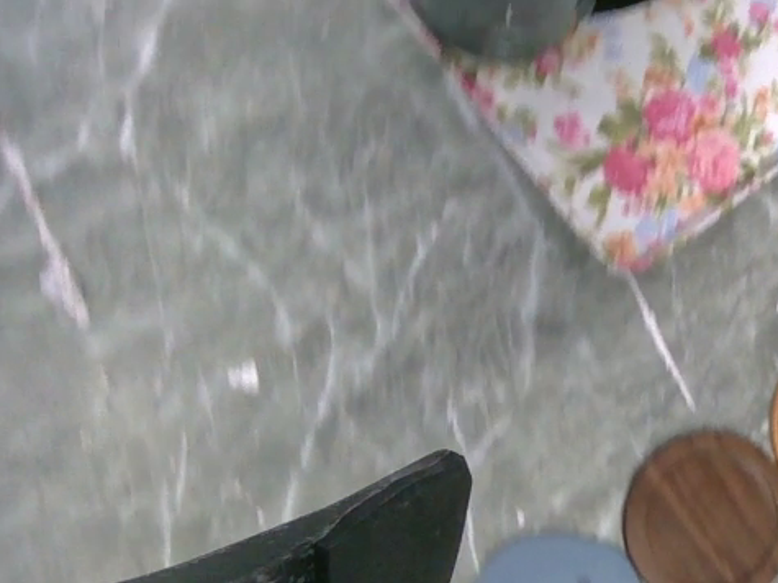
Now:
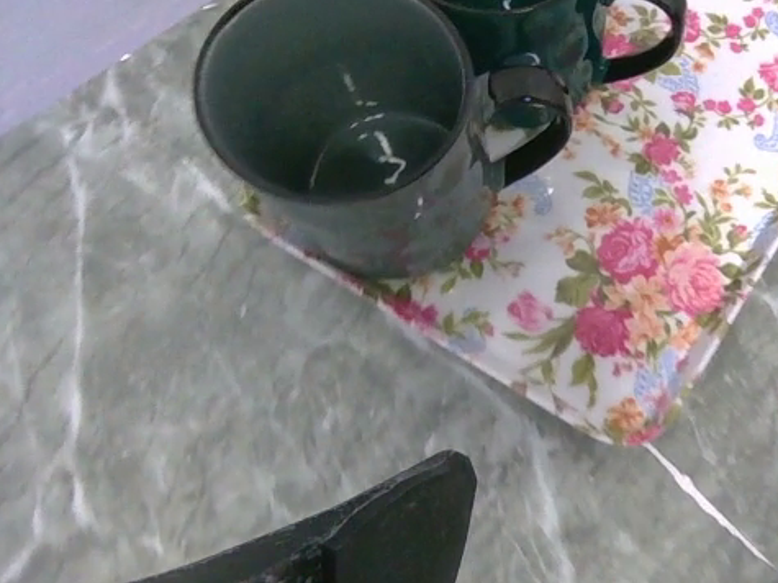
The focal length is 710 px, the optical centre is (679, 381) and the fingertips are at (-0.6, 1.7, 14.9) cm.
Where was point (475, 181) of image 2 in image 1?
[571, 0]
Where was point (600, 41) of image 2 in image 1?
out of view
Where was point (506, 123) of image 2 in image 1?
out of view
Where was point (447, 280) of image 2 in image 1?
[512, 76]
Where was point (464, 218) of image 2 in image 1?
[549, 24]
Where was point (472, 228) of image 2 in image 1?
[551, 39]
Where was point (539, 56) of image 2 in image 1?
out of view
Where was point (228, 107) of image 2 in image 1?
out of view
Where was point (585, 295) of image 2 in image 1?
[622, 136]
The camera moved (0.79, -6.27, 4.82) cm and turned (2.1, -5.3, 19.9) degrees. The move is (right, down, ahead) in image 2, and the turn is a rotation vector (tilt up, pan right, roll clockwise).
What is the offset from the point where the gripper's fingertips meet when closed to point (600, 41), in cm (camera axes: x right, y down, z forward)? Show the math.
Same point in image 1: out of view, so can't triangulate
Estimated depth ≈ 30.9 cm
Right of the camera = (x - centre x) · depth / focal length = (600 - 679) · 30.9 / 710 = -3.4 cm
Down from the camera = (y - centre y) · depth / focal length = (41 - 381) · 30.9 / 710 = -14.8 cm
From the fingertips = (right, down, depth) - fingertips = (-3.4, -14.8, 30.9) - (-0.6, 1.7, 14.9) = (-2.8, -16.5, 16.0) cm
Would the fingertips close on that exact spot? no
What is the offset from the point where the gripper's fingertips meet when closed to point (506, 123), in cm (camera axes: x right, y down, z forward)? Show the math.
Same point in image 1: out of view, so can't triangulate
Estimated depth ≈ 27.9 cm
Right of the camera = (x - centre x) · depth / focal length = (506 - 679) · 27.9 / 710 = -6.8 cm
Down from the camera = (y - centre y) · depth / focal length = (123 - 381) · 27.9 / 710 = -10.1 cm
From the fingertips = (right, down, depth) - fingertips = (-6.8, -10.1, 27.9) - (-0.6, 1.7, 14.9) = (-6.2, -11.8, 13.0) cm
Would the fingertips close on that exact spot? no
